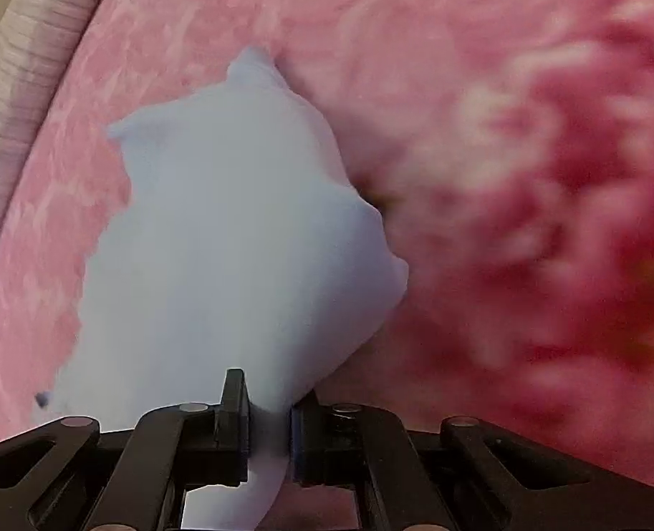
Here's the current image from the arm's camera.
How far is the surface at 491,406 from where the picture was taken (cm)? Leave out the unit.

15.3

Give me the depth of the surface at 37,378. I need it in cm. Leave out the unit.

51.8

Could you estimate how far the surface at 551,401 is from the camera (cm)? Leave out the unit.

14.2

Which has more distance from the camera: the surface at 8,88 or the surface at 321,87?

surface at 8,88

